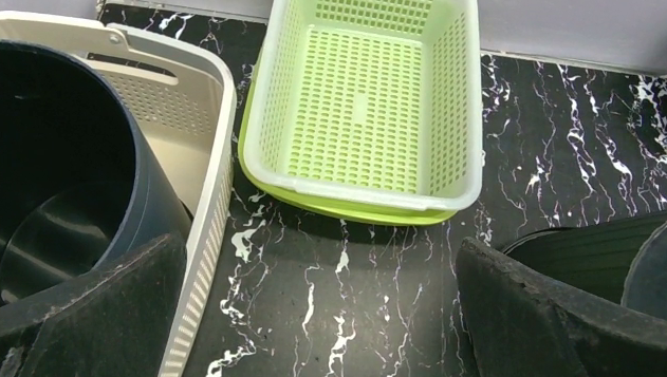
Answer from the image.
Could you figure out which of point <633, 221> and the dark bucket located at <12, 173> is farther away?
The dark bucket located at <12, 173>.
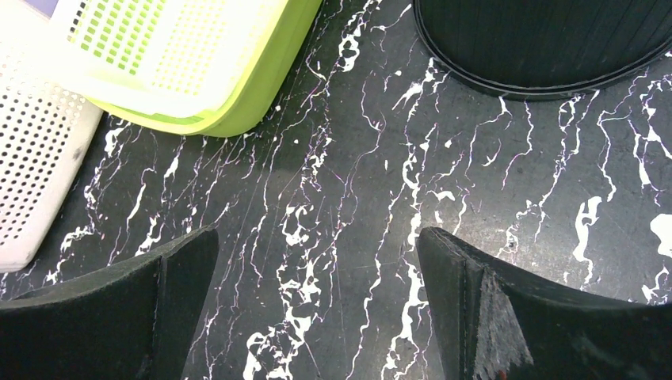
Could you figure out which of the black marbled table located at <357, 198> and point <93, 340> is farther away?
The black marbled table located at <357, 198>.
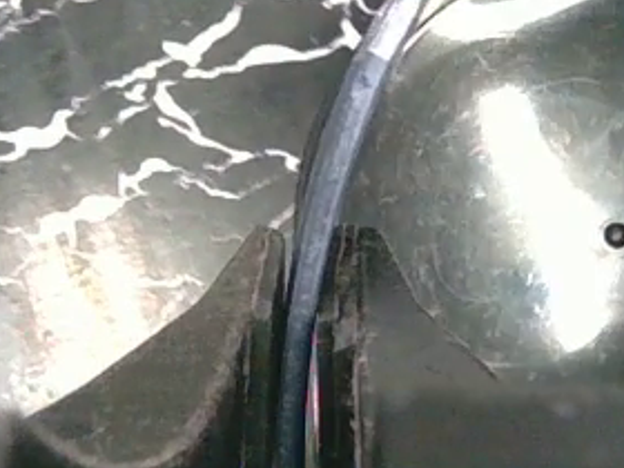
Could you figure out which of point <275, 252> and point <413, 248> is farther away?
Point <413, 248>.
